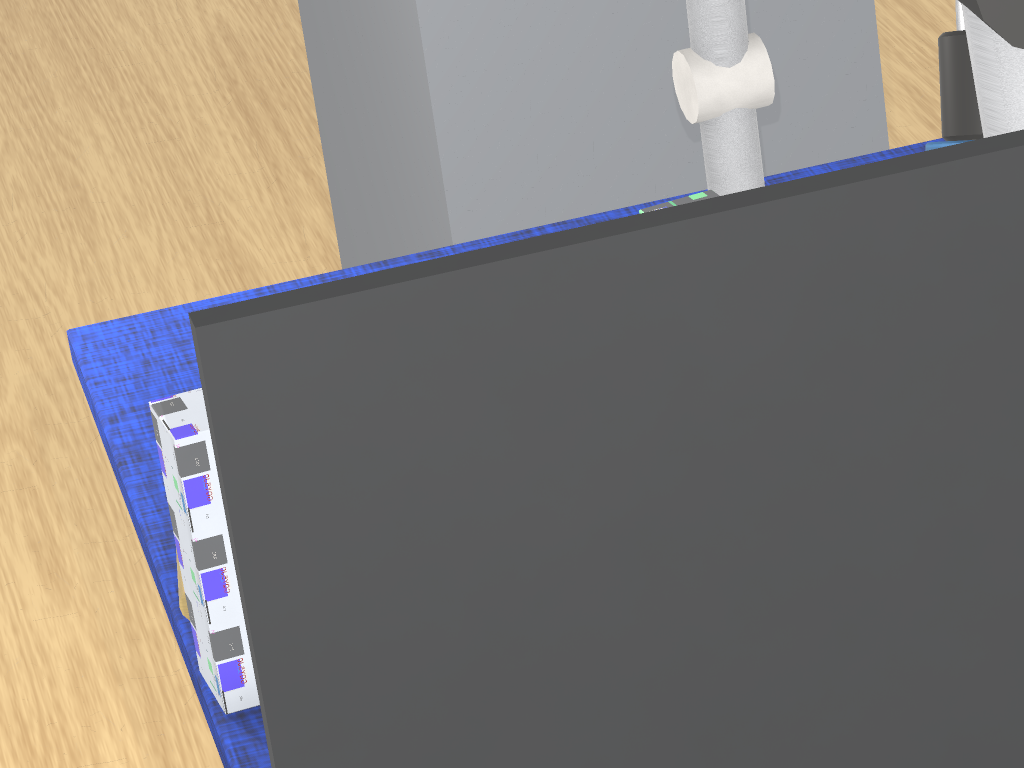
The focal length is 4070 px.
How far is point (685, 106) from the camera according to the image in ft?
9.819

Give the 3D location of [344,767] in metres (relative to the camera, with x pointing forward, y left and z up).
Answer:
(2.066, 0.085, -0.195)

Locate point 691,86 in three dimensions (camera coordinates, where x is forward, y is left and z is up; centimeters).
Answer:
(296.5, -13.1, 21.7)

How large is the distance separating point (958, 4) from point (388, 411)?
684mm

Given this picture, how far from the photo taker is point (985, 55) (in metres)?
2.210

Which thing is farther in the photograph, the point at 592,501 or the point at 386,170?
the point at 386,170

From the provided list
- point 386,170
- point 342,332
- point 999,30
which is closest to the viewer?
point 342,332

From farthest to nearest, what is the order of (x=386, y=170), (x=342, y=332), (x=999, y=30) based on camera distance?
(x=386, y=170) → (x=999, y=30) → (x=342, y=332)

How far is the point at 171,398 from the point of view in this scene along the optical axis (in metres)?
2.514

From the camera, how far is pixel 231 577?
2504mm

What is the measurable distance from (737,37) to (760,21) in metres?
0.935

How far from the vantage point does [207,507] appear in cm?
248.2

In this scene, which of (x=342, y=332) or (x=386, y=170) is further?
(x=386, y=170)

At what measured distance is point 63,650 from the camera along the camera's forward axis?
4.552 meters

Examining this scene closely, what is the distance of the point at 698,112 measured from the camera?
9.725ft

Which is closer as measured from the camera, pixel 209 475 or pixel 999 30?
pixel 999 30

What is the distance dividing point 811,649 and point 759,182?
95.0 centimetres

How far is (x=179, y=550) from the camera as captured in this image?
254.8 centimetres

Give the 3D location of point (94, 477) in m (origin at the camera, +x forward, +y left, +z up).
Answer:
(4.956, 0.509, -0.114)

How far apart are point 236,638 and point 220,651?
1.3 centimetres

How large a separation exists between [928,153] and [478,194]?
1867 mm

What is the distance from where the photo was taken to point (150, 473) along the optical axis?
2.875m

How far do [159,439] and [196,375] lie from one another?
0.510 m
